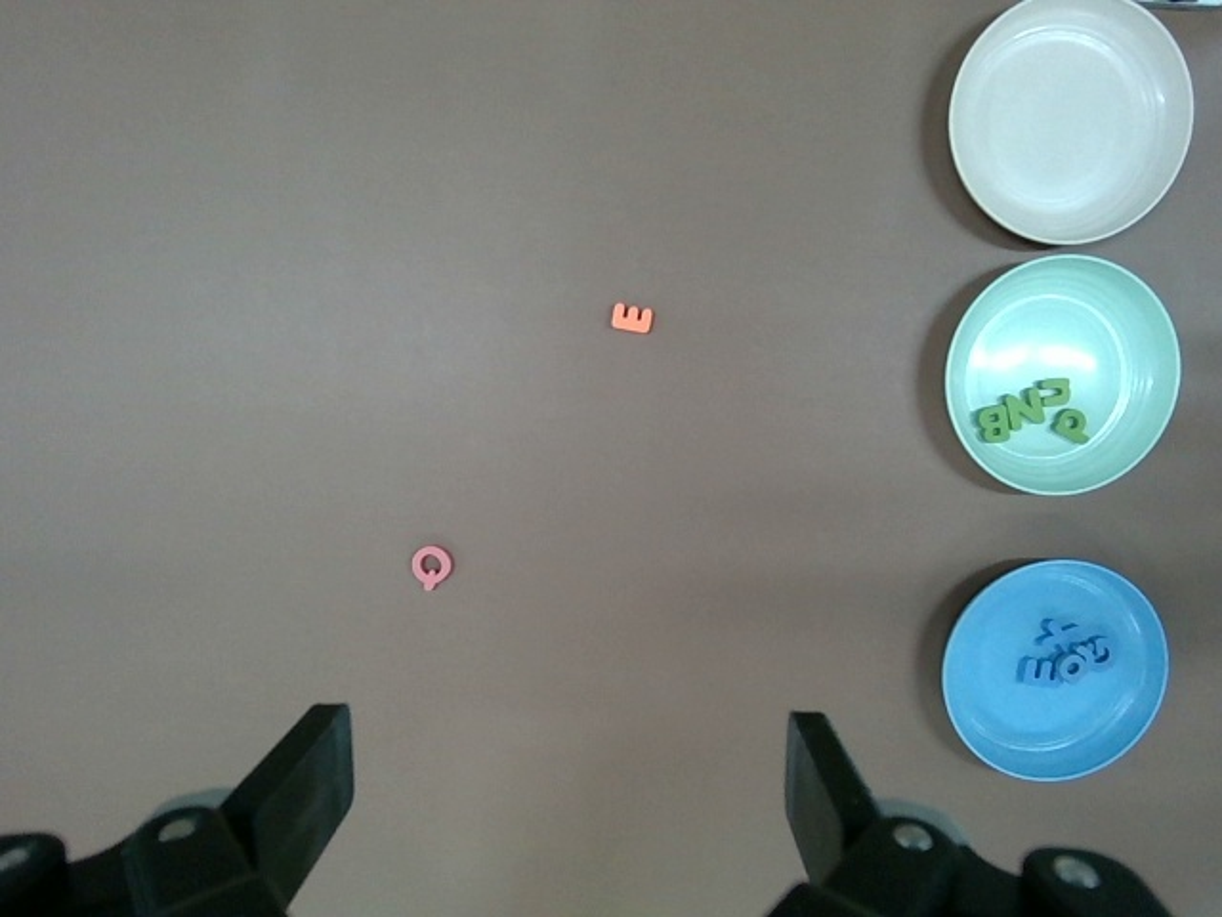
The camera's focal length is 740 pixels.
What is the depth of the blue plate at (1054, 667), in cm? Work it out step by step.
Real size ≈ 19.6 cm
Edges: (944, 670), (1167, 670)
Apparent size = 1167 − 944 = 223 px
Distance from the camera = focal length × real size / apparent size = 740 × 19.6 / 223 = 65.0 cm
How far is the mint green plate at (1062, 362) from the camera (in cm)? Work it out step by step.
Real size ≈ 19.8 cm
Edges: (1062, 255), (1062, 493)
Apparent size = 493 − 255 = 238 px
Distance from the camera = focal length × real size / apparent size = 740 × 19.8 / 238 = 61.6 cm
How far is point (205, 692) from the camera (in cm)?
64.1
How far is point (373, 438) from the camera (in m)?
0.624
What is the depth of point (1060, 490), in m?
0.620
